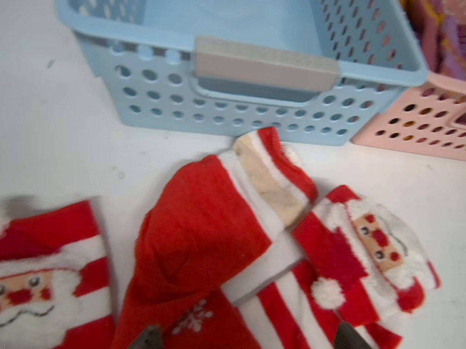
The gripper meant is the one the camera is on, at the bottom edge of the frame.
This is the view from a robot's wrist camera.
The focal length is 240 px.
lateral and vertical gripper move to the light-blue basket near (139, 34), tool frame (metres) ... left by 0.050, up by 0.103
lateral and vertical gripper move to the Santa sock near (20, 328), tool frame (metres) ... left by 0.117, down by 0.024
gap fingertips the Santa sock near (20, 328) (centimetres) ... 12.1
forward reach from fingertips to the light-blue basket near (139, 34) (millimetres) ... 72
